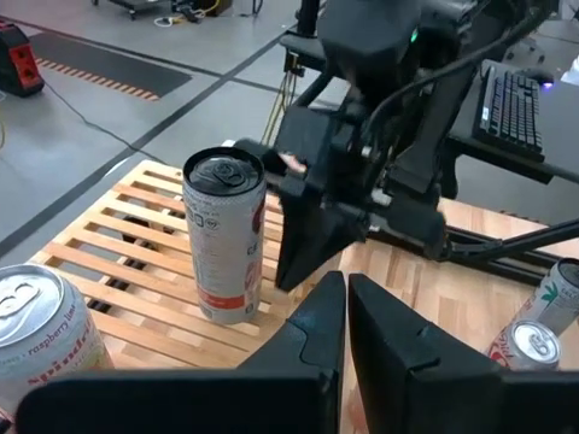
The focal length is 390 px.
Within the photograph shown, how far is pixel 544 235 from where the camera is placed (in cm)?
57.3

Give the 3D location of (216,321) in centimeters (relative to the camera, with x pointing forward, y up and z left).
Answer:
(34.9, -9.2, 6.4)

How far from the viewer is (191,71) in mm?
3132

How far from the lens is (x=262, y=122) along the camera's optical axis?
267.0 centimetres

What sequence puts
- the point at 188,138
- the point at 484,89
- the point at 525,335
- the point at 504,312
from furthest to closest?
the point at 188,138 > the point at 484,89 > the point at 504,312 > the point at 525,335

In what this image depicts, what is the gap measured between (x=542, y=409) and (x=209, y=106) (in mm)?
2895

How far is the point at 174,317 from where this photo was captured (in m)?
0.355

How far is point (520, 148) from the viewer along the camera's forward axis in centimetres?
80.4

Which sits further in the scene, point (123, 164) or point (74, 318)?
point (123, 164)

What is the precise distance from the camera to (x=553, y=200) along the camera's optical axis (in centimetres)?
226.6

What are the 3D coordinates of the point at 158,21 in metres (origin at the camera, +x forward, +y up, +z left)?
(3.858, 1.902, 1.265)

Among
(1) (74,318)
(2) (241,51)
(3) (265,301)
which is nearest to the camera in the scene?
(1) (74,318)

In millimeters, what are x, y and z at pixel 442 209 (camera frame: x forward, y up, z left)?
(769, 16, -307)

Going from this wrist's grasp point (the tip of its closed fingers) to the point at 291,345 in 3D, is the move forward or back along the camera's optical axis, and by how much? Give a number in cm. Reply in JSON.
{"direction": "back", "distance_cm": 4.4}

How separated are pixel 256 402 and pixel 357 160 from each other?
0.794 feet

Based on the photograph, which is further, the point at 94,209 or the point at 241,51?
the point at 241,51

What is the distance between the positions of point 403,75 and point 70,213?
196.0cm

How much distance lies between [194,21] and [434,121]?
4033 millimetres

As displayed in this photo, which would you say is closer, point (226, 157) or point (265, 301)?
point (226, 157)

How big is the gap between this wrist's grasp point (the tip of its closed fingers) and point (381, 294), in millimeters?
22

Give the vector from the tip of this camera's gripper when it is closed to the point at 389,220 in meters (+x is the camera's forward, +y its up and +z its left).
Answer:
(0.159, 0.018, -0.053)

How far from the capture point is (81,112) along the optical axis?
254.7 cm

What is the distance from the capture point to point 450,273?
64.4cm

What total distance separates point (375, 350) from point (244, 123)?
2.661 meters

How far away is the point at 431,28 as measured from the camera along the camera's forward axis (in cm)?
28.8

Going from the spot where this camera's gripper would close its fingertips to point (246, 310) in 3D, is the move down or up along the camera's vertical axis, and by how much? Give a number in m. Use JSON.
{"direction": "down", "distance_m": 0.061}

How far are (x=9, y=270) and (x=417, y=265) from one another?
56.8 cm
